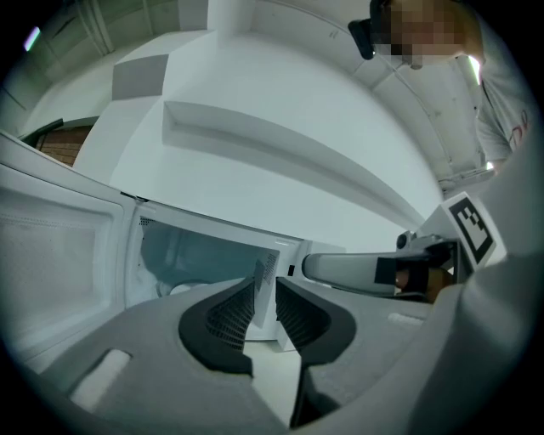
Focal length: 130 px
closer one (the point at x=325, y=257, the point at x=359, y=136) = The point at x=325, y=257.
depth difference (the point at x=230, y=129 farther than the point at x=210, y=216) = 35.6 cm.
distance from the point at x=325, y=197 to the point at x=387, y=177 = 53.2 cm.
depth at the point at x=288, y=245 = 24.9 cm.
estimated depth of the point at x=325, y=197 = 70.2 cm.
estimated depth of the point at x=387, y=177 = 70.3 cm.
